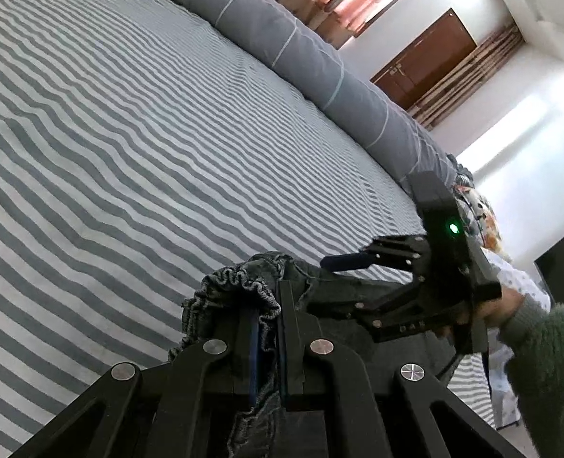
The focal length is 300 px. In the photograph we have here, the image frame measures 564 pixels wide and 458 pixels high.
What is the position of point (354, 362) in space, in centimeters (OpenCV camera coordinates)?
(1.9, 3.5, 7.1)

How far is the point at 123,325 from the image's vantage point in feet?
0.508

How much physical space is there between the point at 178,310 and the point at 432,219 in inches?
7.60

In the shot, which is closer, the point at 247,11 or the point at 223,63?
the point at 223,63

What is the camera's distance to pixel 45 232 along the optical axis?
144mm

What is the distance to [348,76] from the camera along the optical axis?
77.4cm

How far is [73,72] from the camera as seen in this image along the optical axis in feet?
0.706

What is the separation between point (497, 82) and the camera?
2.607 metres

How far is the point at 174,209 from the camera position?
236 mm

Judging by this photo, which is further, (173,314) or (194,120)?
(194,120)

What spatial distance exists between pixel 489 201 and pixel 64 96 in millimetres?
2947

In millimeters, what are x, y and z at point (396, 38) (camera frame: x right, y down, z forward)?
(1343, -2142, 2677)

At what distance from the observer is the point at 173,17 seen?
470 mm

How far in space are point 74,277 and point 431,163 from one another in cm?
109.3

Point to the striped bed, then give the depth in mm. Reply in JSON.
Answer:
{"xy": [73, 127], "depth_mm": 193}

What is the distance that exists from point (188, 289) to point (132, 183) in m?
0.097

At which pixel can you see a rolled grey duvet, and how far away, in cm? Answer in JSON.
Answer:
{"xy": [264, 12], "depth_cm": 62.4}

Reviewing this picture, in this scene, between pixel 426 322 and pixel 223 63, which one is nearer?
pixel 426 322

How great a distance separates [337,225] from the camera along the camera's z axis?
44.2 cm
